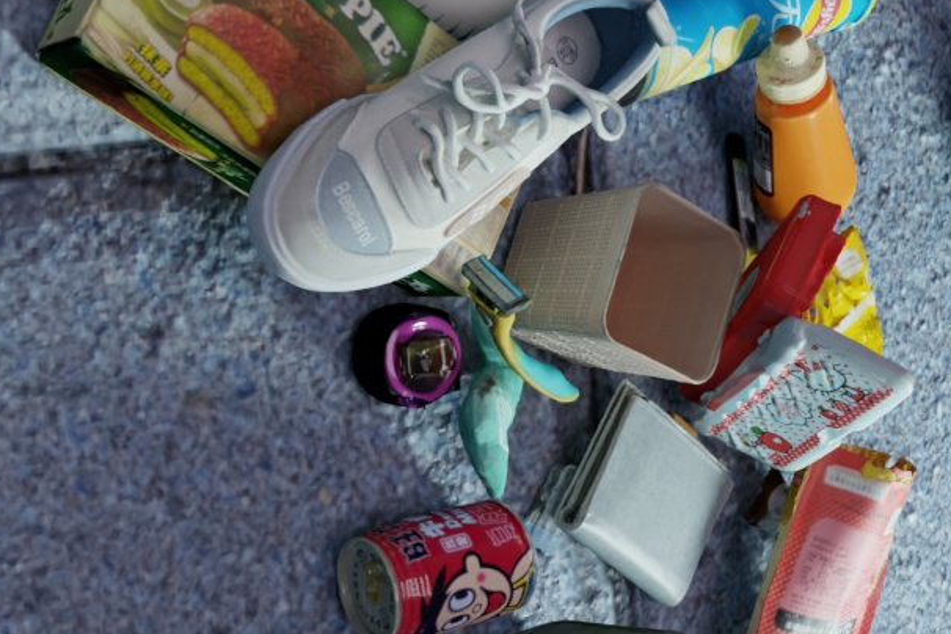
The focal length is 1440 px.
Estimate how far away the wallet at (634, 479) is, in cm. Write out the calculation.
Opposite edges: (689, 426), (615, 569)
Actual size: about 10.2 cm
Size in the image = sqrt((689 - 615)^2 + (569 - 426)^2) = 161 px
Depth = focal length * actual size / size in the image = 1440 * 10.2 / 161 = 91.2 cm
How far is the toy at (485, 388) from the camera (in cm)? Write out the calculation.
Opposite edges: (470, 303), (500, 498)
Actual size: about 11.0 cm
Size in the image = sqrt((500 - 470)^2 + (498 - 303)^2) = 197 px
Depth = focal length * actual size / size in the image = 1440 * 11.0 / 197 = 80.4 cm
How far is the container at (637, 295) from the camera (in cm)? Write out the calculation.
Opposite edges: (503, 269), (742, 269)
Actual size: about 13.6 cm
Size in the image = 742 - 503 = 239 px
Depth = focal length * actual size / size in the image = 1440 * 13.6 / 239 = 81.9 cm
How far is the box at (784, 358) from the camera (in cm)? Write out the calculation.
Opposite edges: (838, 206), (723, 442)
Actual size: about 15.5 cm
Size in the image = sqrt((838 - 723)^2 + (442 - 206)^2) = 263 px
Depth = focal length * actual size / size in the image = 1440 * 15.5 / 263 = 84.9 cm
